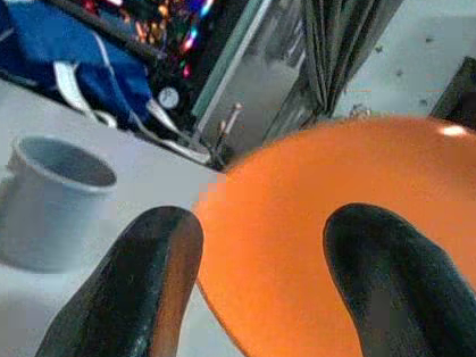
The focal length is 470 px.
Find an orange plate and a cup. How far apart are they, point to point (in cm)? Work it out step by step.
Orange plate: at (442, 176), depth ≈ 30.5 cm
Cup: at (56, 185), depth ≈ 33.1 cm
Difference in the image plane ≈ 26.4 cm
Depth difference = 33.1 − 30.5 = 2.6 cm
Distance = √(difference in the image plane² + depth difference²) = √(26.4² + 2.6²) = 26.5 cm
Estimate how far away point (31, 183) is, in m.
0.331
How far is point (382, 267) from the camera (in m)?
0.079
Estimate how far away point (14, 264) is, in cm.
34.3
